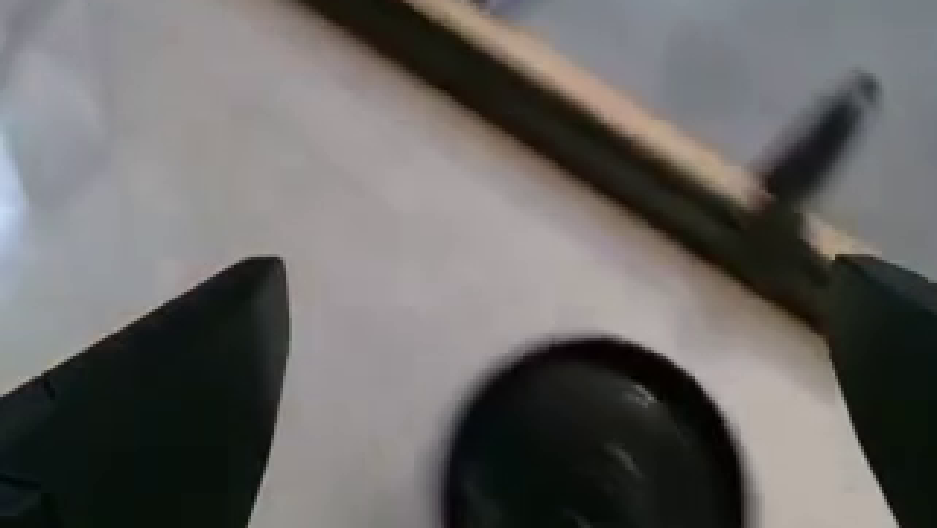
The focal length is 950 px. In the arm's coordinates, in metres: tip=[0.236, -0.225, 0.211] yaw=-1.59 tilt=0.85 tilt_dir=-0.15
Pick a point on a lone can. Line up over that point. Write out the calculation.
Lone can: at (596, 491)
Going straight down, the gripper lands at: (478, 414)
Offset right in the picture ~ 0.020 m
Offset up in the picture ~ -0.014 m
Picture right, in the arm's axes = (cos(yaw), sin(yaw)) = (cos(-1.59), sin(-1.59)) = (-0.019, -1.000)
Picture up, in the arm's axes = (-sin(yaw), cos(yaw)) = (1.000, -0.019)
Move = offset right * picture right + offset up * picture up = 0.020 * (-0.019, -1.000) + (-0.014) * (1.000, -0.019) = (-0.014, -0.020) m
Goal = tip + move = (0.236, -0.225) + (-0.014, -0.020) = (0.222, -0.245) m
Distance to move = sqrt((-0.014)**2 + (-0.020)**2) = 0.024 m
Lined up to begin with (within 0.02 m)? 0.024 >= 0.02, so no
